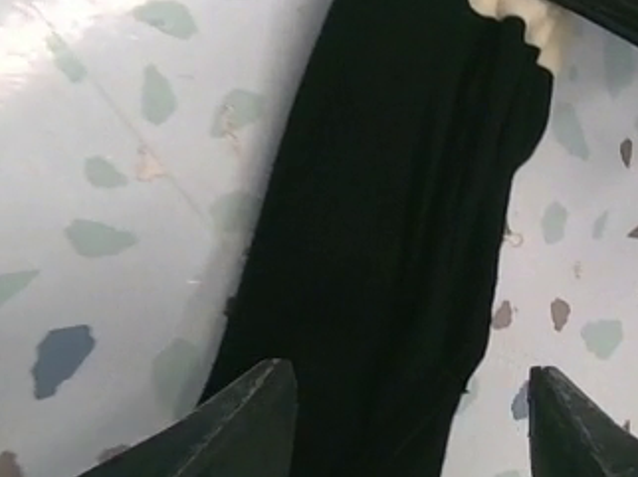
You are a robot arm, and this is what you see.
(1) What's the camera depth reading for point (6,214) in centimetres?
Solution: 19.6 cm
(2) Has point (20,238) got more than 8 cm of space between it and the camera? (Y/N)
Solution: Y
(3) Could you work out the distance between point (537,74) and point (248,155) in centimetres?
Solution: 9.3 cm
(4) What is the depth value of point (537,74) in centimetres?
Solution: 23.5 cm
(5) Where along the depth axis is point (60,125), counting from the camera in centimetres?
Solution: 20.0 cm
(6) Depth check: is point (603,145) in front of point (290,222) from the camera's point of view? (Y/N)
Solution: N
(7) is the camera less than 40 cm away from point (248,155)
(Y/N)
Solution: Y
